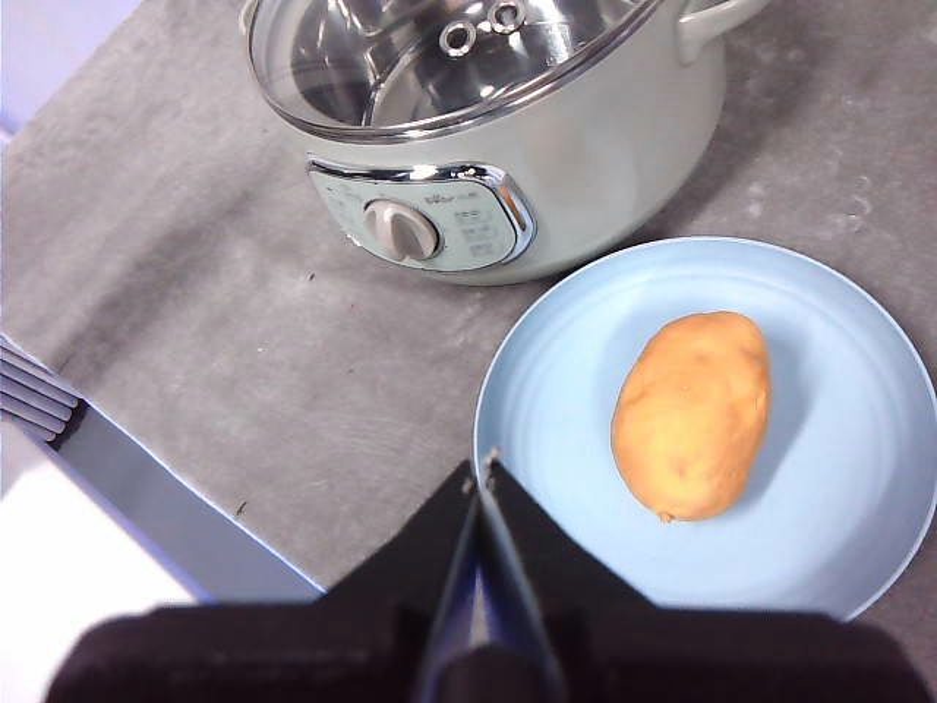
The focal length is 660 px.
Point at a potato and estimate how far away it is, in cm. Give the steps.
Pixel: (691, 410)
Edges: (655, 511), (730, 312)
Size in pixels = sqrt((730 - 655)^2 + (511 - 312)^2) = 213 px
Actual size ≈ 9.1 cm
Depth = focal length * actual size / size in pixels = 660 * 9.1 / 213 = 28.2 cm
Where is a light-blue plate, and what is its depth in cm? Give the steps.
Pixel: (827, 523)
Edges: (550, 290), (910, 560)
Size in pixels = sqrt((910 - 550)^2 + (560 - 290)^2) = 450 px
Actual size ≈ 19.8 cm
Depth = focal length * actual size / size in pixels = 660 * 19.8 / 450 = 29.0 cm
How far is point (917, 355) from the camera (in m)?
0.28
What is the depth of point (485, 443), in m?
0.34
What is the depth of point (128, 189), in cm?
57.9
